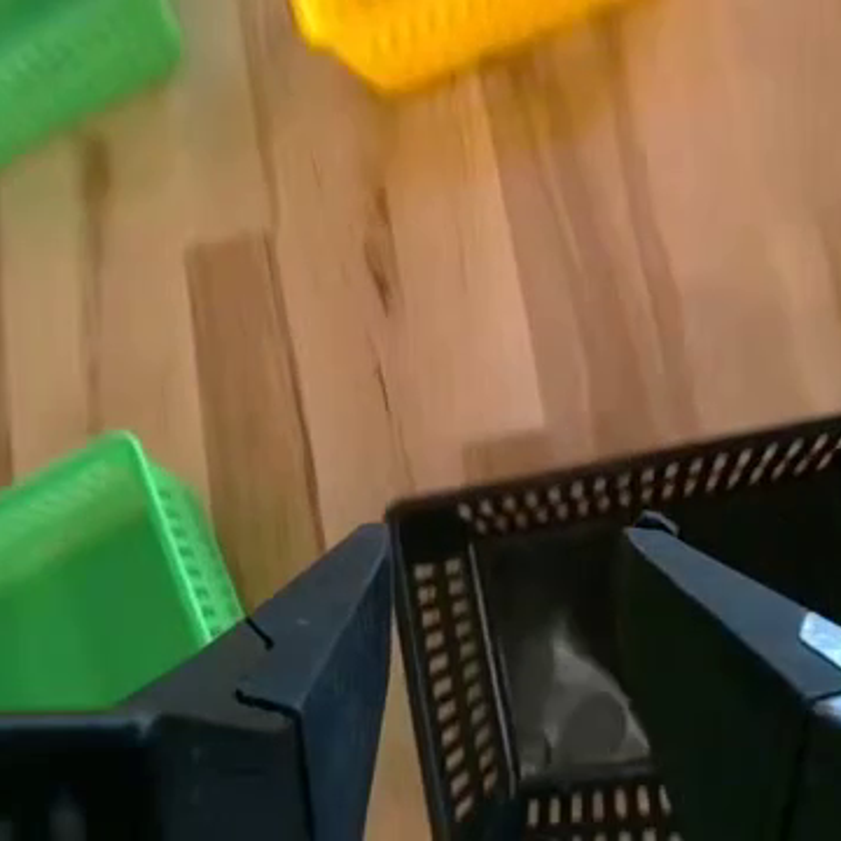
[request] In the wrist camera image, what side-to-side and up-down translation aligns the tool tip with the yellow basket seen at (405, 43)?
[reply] 0.8 in left, 3.5 in up.
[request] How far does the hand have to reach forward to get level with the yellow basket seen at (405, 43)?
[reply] About 7.9 in.
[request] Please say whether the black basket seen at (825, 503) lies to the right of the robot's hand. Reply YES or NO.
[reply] YES.
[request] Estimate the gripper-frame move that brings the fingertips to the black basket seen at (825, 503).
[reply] 4.6 in right, 2.2 in down, 5.0 in forward.
